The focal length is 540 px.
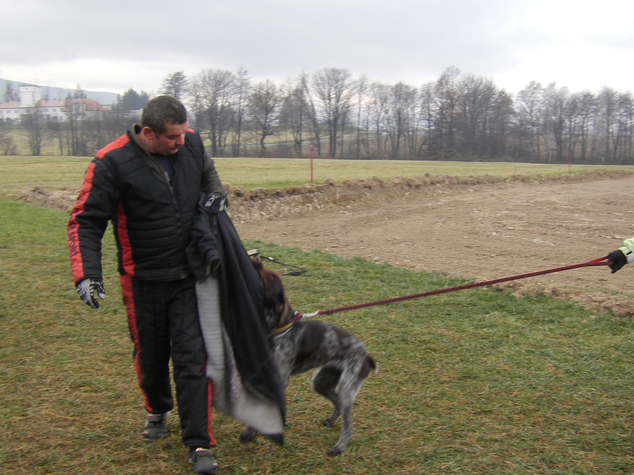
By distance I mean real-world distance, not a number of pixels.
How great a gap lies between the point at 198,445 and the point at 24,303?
16.6ft

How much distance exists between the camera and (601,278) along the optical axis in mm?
8475

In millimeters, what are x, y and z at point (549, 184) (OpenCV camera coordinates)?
(13023, -2946, 29809)

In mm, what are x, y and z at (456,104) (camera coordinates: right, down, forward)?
(20075, -18993, 77735)

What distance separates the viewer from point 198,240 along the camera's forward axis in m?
3.17

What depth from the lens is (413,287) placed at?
7820 millimetres

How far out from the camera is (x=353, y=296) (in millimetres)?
7355

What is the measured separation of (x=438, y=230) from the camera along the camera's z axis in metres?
13.3

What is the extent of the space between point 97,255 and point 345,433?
1.89 m

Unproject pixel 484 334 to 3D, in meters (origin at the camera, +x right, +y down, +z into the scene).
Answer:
(1.81, 1.05, 5.73)

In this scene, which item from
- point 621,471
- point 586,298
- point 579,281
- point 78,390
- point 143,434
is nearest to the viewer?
point 621,471

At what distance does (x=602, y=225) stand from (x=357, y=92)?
68050 mm

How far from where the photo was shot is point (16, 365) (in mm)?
5238

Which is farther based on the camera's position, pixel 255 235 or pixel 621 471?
pixel 255 235

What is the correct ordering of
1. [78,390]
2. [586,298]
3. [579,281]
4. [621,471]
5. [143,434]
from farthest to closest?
[579,281] → [586,298] → [78,390] → [143,434] → [621,471]

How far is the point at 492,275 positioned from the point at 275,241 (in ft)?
18.2

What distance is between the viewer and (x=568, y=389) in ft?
14.5

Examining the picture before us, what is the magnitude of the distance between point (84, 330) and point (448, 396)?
417 cm

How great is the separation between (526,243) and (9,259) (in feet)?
33.0

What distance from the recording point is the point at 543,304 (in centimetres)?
672

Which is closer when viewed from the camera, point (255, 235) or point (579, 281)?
point (579, 281)

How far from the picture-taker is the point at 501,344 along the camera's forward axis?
17.9 feet

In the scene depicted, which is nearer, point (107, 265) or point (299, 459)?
point (299, 459)
